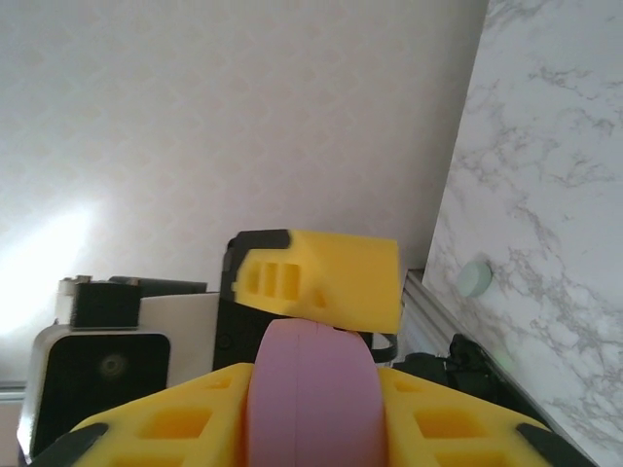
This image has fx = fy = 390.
Measuring sideways from the pale green disc, which edge of the frame, left or right, could a ruler reach only in the longest distance?
Left
If a grasp were aimed at the exact centre of this view, on which side of the pale green disc would the gripper close, right or left?
Left
